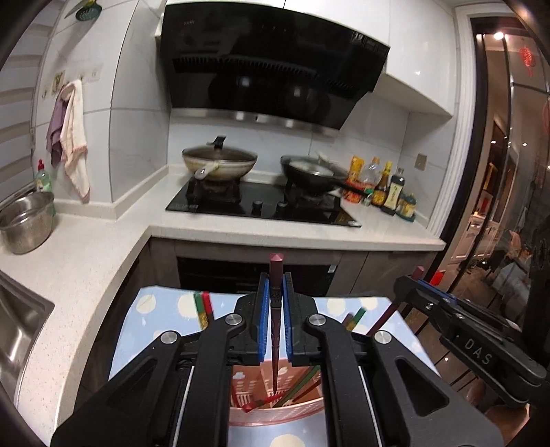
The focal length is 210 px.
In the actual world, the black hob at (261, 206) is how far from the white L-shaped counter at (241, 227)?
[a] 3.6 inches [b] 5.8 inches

b

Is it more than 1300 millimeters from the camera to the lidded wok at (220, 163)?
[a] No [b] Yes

a

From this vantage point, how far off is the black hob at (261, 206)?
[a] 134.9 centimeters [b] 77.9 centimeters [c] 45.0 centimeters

b

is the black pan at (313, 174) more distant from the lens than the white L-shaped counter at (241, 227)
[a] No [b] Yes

b

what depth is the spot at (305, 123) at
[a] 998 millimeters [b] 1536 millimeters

a

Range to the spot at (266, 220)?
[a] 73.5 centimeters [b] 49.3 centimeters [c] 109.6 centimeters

a

